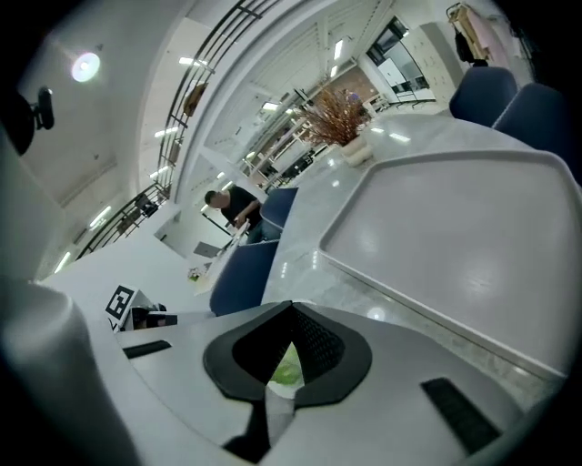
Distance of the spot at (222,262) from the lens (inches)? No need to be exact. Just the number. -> 41
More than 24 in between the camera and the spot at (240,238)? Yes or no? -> Yes
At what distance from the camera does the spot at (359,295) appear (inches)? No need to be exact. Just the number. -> 7
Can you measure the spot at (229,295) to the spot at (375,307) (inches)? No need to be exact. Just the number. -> 16
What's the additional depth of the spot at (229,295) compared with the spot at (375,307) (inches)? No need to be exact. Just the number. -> 10
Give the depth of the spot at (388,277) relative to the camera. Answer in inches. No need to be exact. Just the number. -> 6
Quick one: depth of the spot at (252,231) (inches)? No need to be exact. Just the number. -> 67
